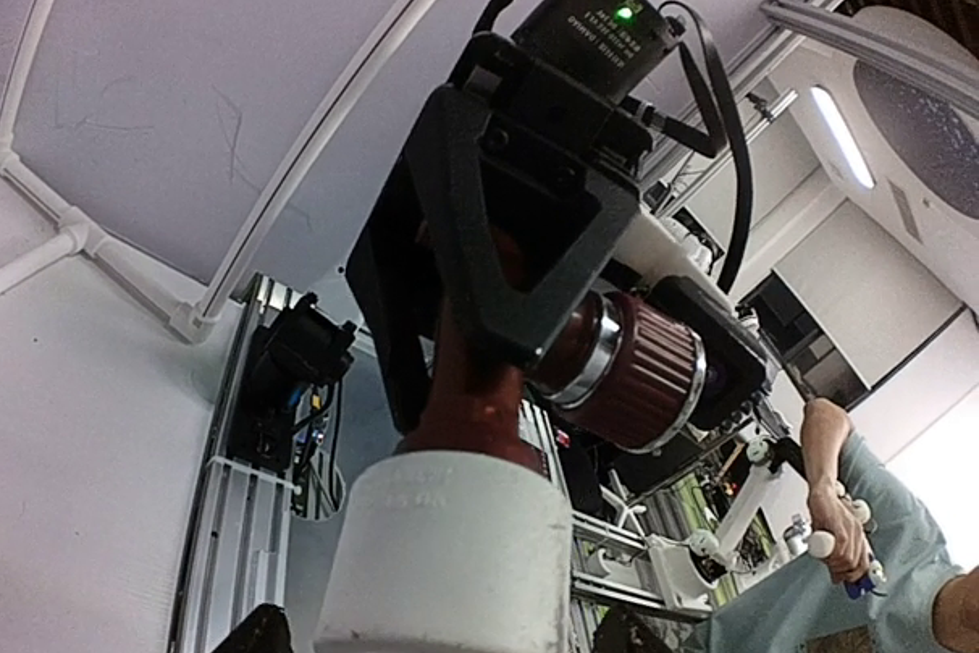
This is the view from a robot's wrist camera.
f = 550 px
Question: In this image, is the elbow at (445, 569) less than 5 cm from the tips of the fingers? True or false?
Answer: true

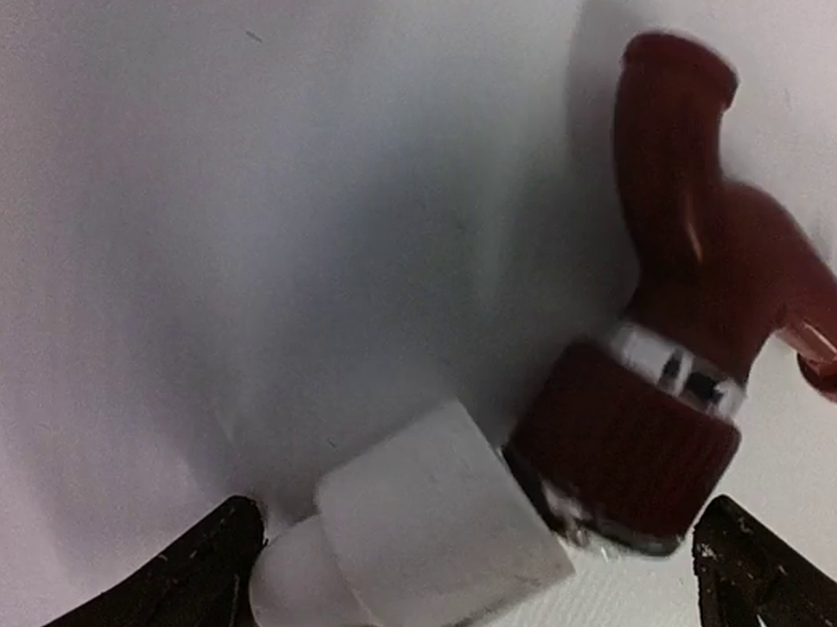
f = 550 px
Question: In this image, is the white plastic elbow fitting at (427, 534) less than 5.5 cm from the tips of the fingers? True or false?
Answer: true

